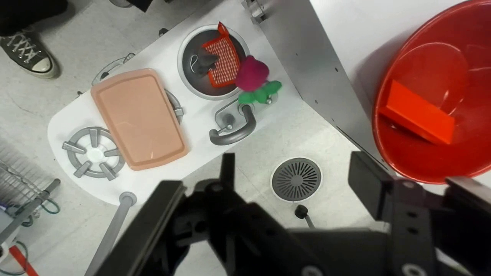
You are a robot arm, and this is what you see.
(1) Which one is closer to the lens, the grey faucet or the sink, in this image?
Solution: the grey faucet
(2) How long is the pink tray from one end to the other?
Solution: 22.7 centimetres
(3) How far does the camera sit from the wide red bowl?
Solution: 26.9 centimetres
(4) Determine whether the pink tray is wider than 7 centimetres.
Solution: yes
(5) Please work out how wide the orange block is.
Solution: 3.3 centimetres
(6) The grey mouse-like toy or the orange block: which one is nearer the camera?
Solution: the orange block
